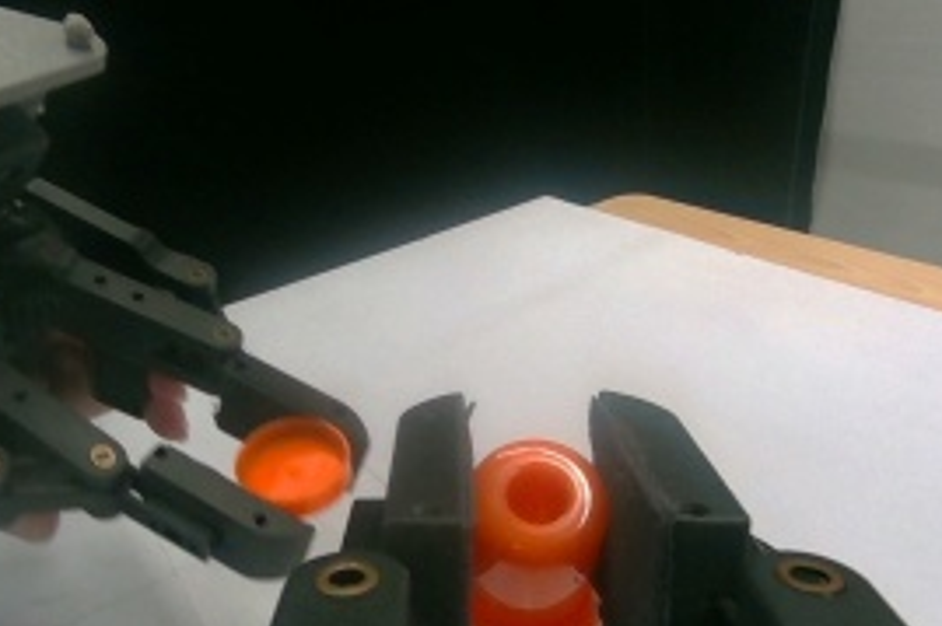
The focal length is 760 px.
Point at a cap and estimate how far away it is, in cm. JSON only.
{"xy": [292, 463], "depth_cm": 17.9}
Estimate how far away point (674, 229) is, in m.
0.591
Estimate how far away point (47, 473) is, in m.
0.163
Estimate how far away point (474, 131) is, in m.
1.005
